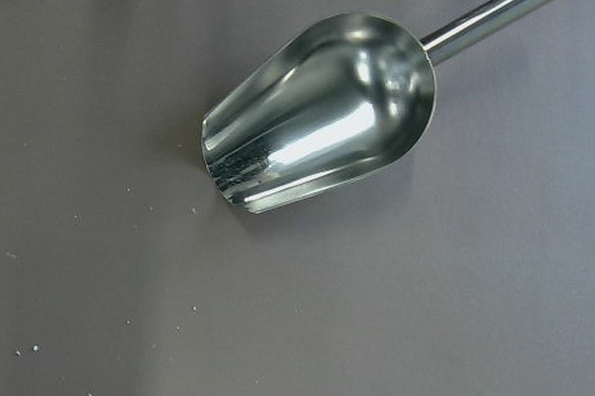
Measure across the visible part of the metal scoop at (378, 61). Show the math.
Actual span ≈ 8.5 cm
Opposite edges: (343, 14), (427, 128)
Span in pixels = √((427 − 343)² + (128 − 14)²) = 142 px
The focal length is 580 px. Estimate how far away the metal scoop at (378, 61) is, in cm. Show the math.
Depth = focal length × actual span ÷ span in pixels = 580 × 8.5 ÷ 142 = 34.7 cm
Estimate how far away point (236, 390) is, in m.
0.370
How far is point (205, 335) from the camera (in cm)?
37.1
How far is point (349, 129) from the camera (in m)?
0.358
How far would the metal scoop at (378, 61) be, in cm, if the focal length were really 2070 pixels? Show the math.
Depth = focal length × actual span ÷ span in pixels = 2070 × 8.5 ÷ 142 = 123.9 cm
